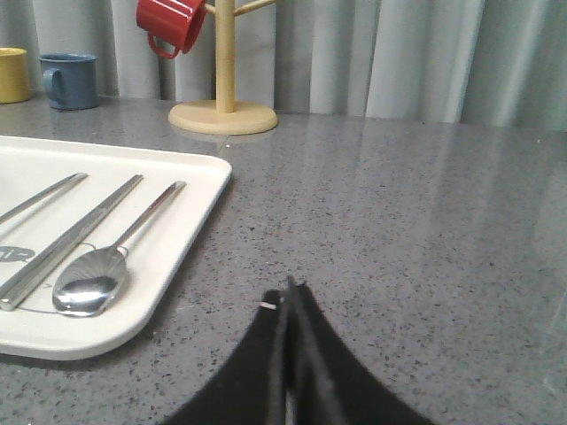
Give a pixel on a spoon, and its distance along the optical axis in m. Answer: 89,287, 0.248 m
